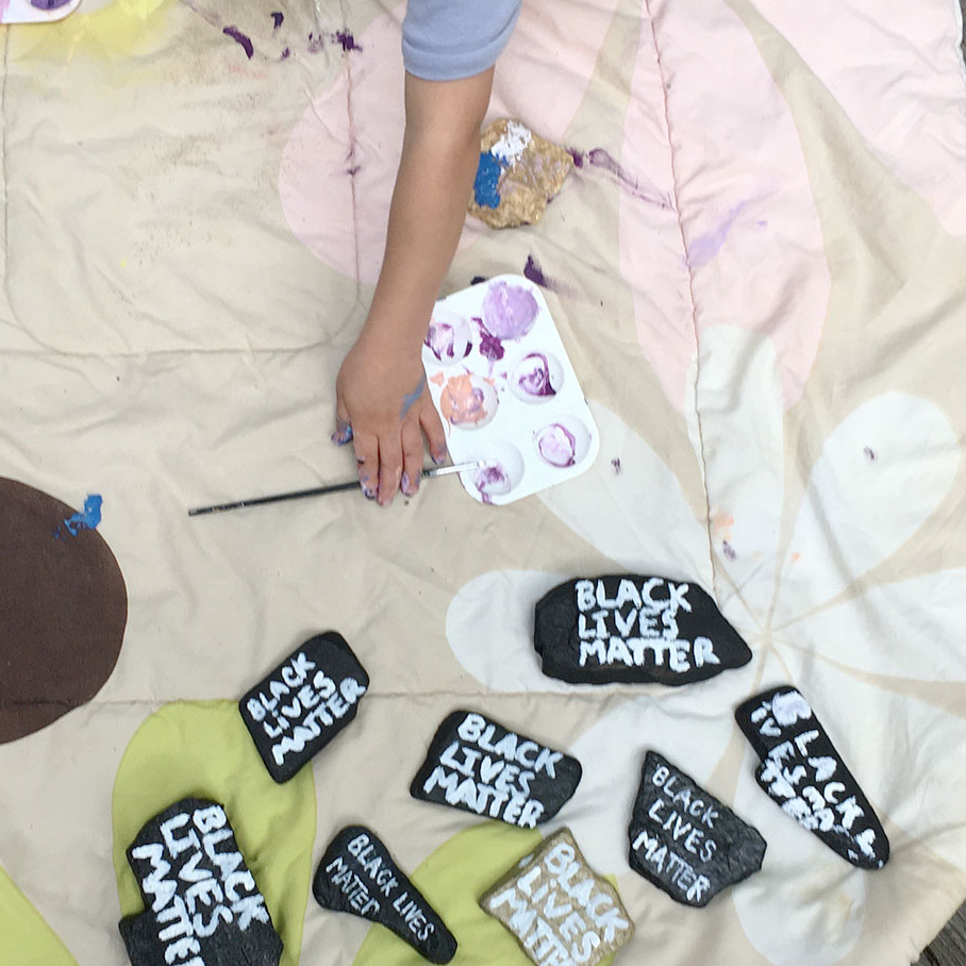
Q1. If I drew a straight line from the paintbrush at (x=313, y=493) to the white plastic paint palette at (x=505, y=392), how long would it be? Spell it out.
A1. Sixteen centimetres

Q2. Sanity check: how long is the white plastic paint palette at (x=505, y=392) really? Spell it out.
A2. Sixteen centimetres

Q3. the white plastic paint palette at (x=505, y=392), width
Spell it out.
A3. Ten centimetres

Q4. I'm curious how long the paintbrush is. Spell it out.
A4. Twenty-two centimetres

